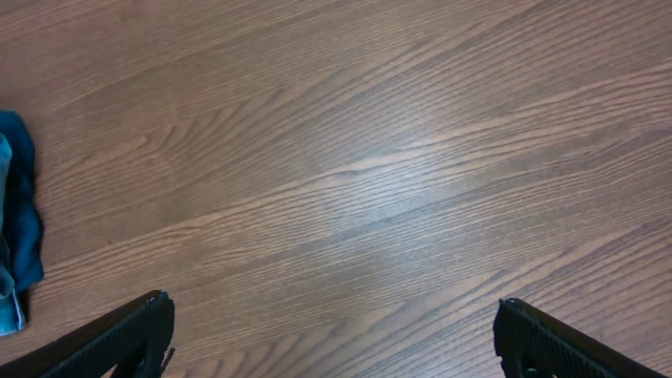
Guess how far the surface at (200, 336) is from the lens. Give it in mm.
380 millimeters
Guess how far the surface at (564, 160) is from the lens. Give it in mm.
378 millimeters
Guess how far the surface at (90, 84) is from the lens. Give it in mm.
453 millimeters
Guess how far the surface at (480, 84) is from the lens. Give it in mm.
403 millimeters
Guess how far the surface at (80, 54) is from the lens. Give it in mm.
464 millimeters
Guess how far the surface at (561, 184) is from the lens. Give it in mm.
374 millimeters
